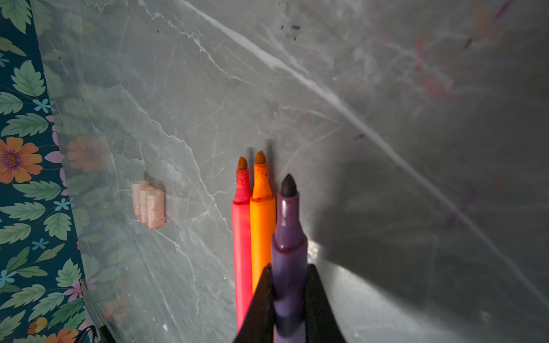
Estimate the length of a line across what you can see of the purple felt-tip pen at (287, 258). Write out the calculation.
Real size ≈ 1.3 cm
Edges: (272, 258), (306, 258)
Size in the image = 306 - 272 = 34 px
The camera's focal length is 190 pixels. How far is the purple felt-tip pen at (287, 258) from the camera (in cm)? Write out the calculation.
Distance = focal length · real size / size in the image = 190 · 1.3 / 34 = 7.3 cm
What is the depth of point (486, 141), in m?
0.065
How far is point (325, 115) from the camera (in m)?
0.094
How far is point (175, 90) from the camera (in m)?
0.161
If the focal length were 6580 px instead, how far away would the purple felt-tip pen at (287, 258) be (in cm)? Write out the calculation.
Distance = focal length · real size / size in the image = 6580 · 1.3 / 34 = 251.6 cm
